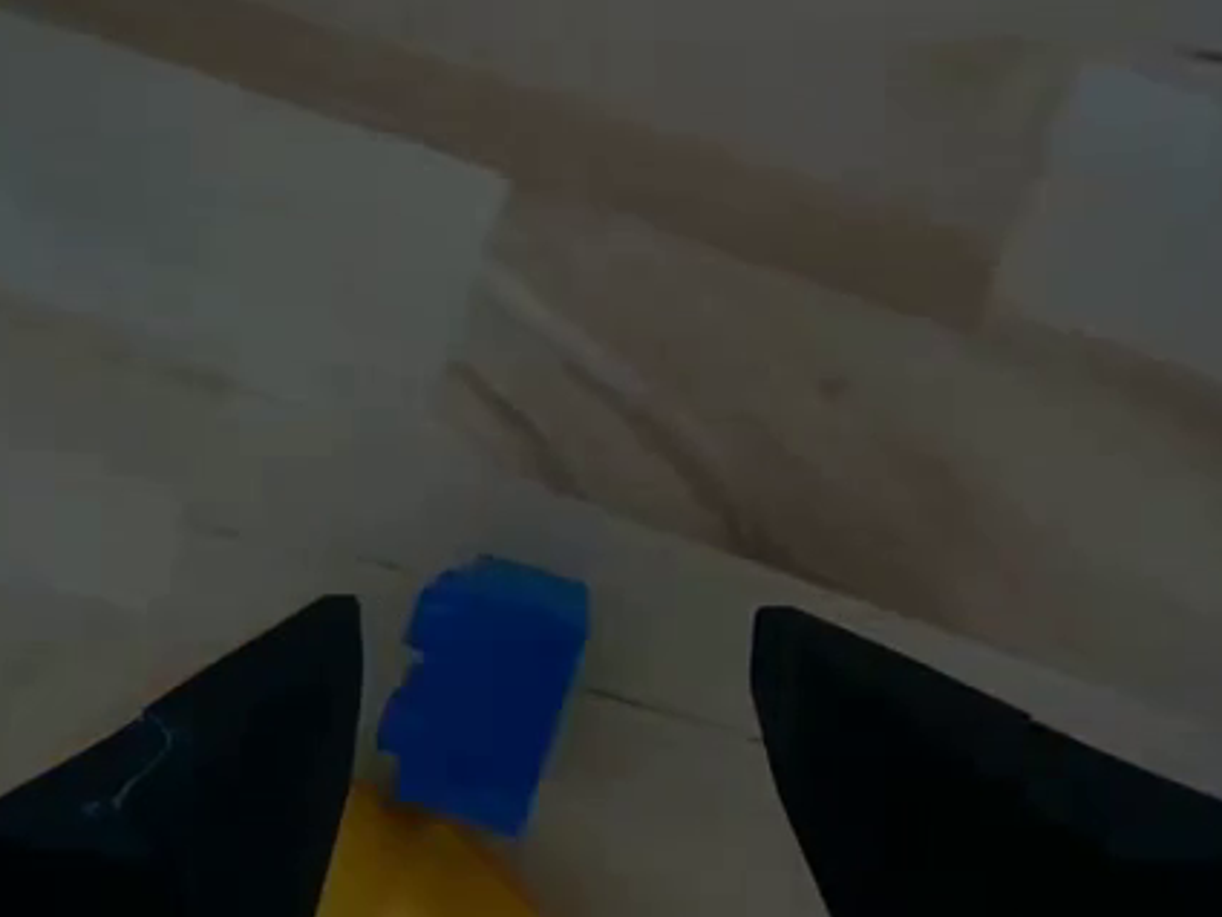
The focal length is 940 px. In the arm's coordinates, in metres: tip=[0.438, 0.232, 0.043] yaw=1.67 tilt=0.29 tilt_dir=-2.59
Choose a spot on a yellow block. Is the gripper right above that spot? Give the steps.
Yellow block: pixel (425, 901)
Spot straight below the gripper: (580, 560)
Offset right in the image ~ -0.023 m
Offset up in the image ~ -0.048 m
Image right, in the arm's axes = (cos(yaw), sin(yaw)) = (cos(1.67), sin(1.67)) = (-0.099, 0.995)
Image up, in the arm's axes = (-sin(yaw), cos(yaw)) = (-0.995, -0.099)
Move = offset right * image right + offset up * image up = -0.023 * (-0.099, 0.995) + (-0.048) * (-0.995, -0.099) = (0.050, -0.018) m
Goal = tip + move = (0.438, 0.232) + (0.050, -0.018) = (0.488, 0.214) m
Distance to move = sqrt(0.050**2 + (-0.018)**2) = 0.053 m
Lined up (within 0.02 m)? 0.053 >= 0.02, so no
